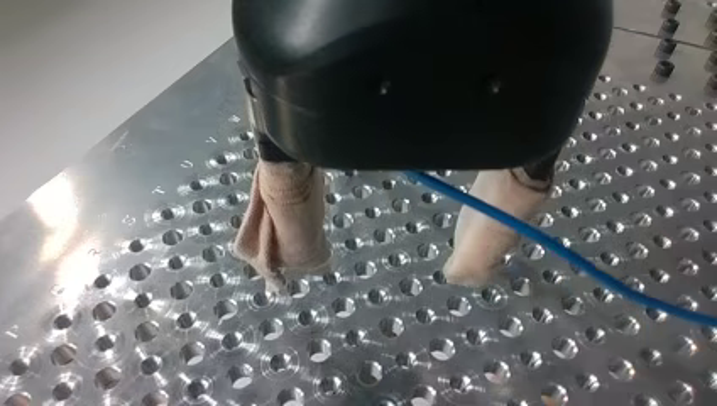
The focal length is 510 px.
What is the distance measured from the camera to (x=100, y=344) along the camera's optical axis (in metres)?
0.186

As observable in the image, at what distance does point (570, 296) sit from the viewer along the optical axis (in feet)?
0.672

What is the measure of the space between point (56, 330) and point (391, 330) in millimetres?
123

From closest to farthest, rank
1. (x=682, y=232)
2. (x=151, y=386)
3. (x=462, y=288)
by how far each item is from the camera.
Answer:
1. (x=151, y=386)
2. (x=462, y=288)
3. (x=682, y=232)

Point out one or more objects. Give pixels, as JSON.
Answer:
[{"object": "blue cable", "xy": [540, 242]}]

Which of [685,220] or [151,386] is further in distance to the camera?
[685,220]

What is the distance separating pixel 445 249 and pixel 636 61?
202mm

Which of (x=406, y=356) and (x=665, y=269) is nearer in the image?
(x=406, y=356)

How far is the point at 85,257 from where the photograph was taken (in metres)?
0.211

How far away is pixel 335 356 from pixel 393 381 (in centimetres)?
2.2

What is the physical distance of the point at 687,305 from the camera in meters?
0.203

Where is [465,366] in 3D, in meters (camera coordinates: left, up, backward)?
(-0.036, -0.053, -0.184)

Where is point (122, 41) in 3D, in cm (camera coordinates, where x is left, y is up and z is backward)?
(15.5, 11.4, -33.0)

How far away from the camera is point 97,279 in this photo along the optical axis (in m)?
0.204

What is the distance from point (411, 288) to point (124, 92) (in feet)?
0.667

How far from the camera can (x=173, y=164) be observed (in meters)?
0.249

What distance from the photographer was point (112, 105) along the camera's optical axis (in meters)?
0.283

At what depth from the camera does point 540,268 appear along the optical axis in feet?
0.702
